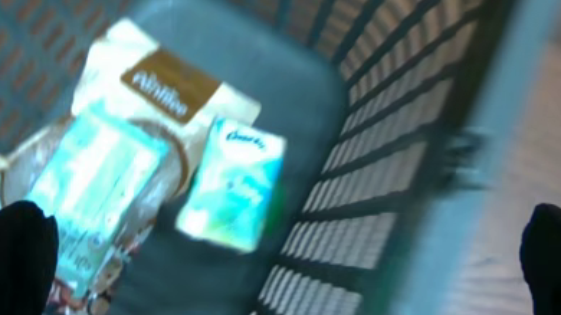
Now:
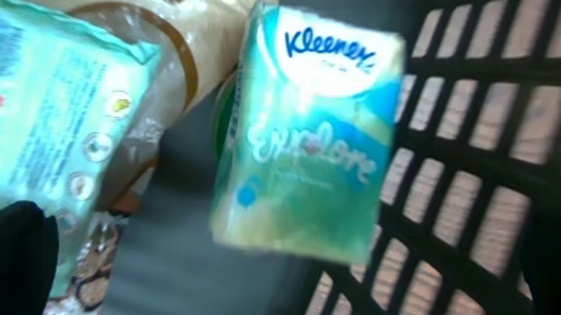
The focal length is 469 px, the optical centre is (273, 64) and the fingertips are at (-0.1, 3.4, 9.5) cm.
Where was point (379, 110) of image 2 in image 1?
[267, 171]
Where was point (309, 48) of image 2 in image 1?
[236, 139]
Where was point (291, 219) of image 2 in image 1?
[217, 221]
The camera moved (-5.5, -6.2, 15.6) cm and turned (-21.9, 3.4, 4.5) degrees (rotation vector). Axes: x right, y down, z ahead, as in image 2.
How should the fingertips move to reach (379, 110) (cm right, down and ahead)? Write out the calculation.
Same point in image 1: (267, 171)
Lens distortion: small
Without the rotation = (267, 171) rotated by (21.9, -3.4, -4.5) degrees = (240, -9)
Disparity in x = 240 - 379 = -139 px
Pixels from centre = 240 - 273 = -33 px
Depth = (focal length × move right - pixels from centre × move ahead) / disparity = (469 × (-5.5) - (-33) × 15.6) / (-139) = (-2579.5 - (-514.8)) / (-139) = -2064.7 / (-139) = 14.9 cm
Right of the camera = (x - centre x) × depth / focal length = (379 - 273) × 14.9 / 469 = 3.4 cm
Down from the camera = (y - centre y) × depth / focal length = (110 - 64) × 14.9 / 469 = 1.5 cm
From the fingertips = (right, down, depth) - fingertips = (3.4, 1.5, 14.9) - (-0.1, 3.4, 9.5) = (3.5, -1.9, 5.4) cm
Between the fingers? no
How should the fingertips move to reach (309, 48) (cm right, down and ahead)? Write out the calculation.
Same point in image 1: (236, 139)
Lens distortion: small
Without the rotation = (236, 139) rotated by (21.9, -3.4, -4.5) degrees = (206, -39)
Disparity in x = 206 - 309 = -103 px
Pixels from centre = 206 - 273 = -67 px
Depth = (focal length × move right - pixels from centre × move ahead) / disparity = (469 × (-5.5) - (-67) × 15.6) / (-103) = (-2579.5 - (-1045.2)) / (-103) = -1534.3 / (-103) = 14.9 cm
Right of the camera = (x - centre x) × depth / focal length = (309 - 273) × 14.9 / 469 = 1.1 cm
Down from the camera = (y - centre y) × depth / focal length = (48 - 64) × 14.9 / 469 = -0.5 cm
From the fingertips = (right, down, depth) - fingertips = (1.1, -0.5, 14.9) - (-0.1, 3.4, 9.5) = (1.2, -3.9, 5.4) cm
Between the fingers? no
